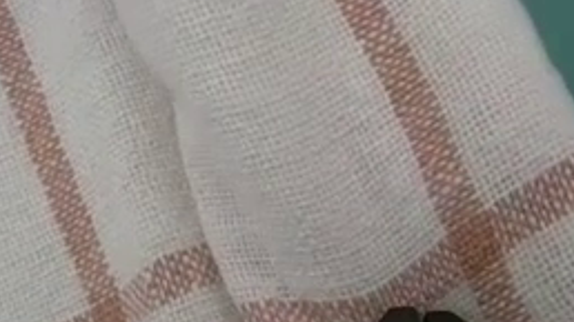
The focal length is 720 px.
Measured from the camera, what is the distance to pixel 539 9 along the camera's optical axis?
12.4 cm

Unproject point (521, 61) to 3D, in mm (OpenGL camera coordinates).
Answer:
(36, 15, -108)

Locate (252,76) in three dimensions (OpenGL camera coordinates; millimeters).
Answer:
(-5, 13, -112)

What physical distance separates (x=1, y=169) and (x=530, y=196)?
8.7 cm

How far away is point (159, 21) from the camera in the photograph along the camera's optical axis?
4.48 inches

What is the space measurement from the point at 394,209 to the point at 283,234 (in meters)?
0.017

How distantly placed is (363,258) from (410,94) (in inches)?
1.02

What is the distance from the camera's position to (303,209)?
10.9cm

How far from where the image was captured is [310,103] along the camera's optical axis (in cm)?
11.2

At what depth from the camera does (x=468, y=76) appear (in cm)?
10.8

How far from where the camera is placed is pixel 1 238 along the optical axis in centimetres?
12.5

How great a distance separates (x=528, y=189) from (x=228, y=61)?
0.049m

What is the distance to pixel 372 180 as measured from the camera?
0.108m

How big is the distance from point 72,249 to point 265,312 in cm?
3.7

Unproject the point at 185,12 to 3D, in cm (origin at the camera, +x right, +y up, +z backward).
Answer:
(-1.5, 2.2, -11.3)

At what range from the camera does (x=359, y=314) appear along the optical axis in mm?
106

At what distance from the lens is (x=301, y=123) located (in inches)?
4.37
